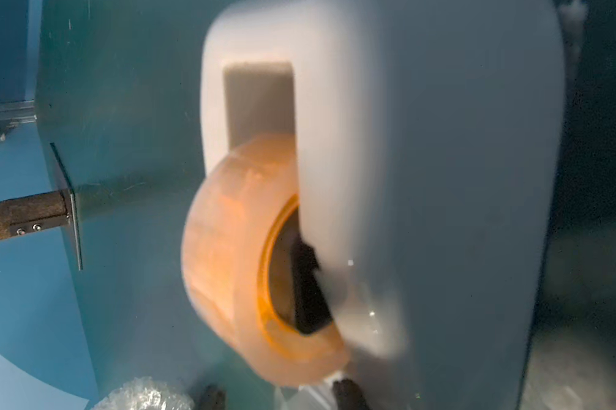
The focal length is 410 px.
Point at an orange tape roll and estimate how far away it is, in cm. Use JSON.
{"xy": [242, 218], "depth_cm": 7.0}
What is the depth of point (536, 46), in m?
0.067
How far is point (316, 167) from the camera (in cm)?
6.2
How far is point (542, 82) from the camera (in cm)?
7.0
